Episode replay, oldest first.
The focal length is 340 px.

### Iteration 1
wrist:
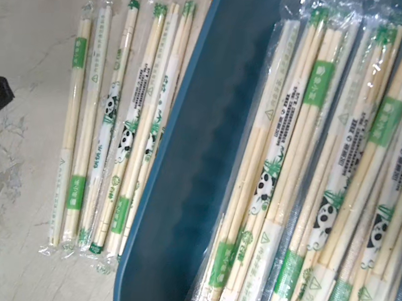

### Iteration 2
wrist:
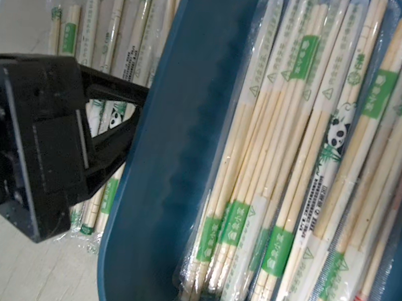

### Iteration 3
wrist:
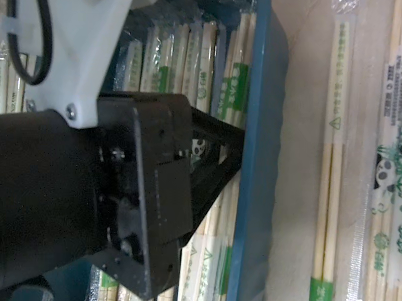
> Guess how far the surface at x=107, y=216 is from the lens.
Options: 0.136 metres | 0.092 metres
0.136 metres
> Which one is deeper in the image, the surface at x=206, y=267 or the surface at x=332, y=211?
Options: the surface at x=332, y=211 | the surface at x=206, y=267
the surface at x=206, y=267
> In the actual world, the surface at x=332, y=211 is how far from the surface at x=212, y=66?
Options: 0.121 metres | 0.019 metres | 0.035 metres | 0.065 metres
0.121 metres
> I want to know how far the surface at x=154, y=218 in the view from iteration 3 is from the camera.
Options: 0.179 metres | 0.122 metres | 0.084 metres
0.122 metres
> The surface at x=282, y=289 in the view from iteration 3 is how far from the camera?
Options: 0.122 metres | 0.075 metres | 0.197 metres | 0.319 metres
0.197 metres
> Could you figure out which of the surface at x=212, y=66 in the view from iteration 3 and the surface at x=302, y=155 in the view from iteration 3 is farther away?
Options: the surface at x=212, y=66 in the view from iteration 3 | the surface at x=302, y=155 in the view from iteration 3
the surface at x=212, y=66 in the view from iteration 3
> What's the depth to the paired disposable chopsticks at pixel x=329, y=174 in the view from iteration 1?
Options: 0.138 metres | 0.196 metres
0.196 metres
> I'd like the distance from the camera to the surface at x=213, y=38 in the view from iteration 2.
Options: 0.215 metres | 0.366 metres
0.215 metres
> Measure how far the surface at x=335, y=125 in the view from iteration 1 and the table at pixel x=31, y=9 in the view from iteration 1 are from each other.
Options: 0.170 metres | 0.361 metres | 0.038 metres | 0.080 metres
0.361 metres
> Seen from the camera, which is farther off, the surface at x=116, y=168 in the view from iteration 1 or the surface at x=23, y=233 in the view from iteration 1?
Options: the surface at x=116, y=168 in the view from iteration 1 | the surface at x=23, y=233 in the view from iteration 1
the surface at x=23, y=233 in the view from iteration 1
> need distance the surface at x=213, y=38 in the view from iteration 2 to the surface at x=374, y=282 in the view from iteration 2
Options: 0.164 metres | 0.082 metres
0.164 metres
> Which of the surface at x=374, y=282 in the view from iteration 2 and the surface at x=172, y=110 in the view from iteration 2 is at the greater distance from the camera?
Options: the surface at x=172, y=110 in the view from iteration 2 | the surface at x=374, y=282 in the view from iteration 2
the surface at x=172, y=110 in the view from iteration 2
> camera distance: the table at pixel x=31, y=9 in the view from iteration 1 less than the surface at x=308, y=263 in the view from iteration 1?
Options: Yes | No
No
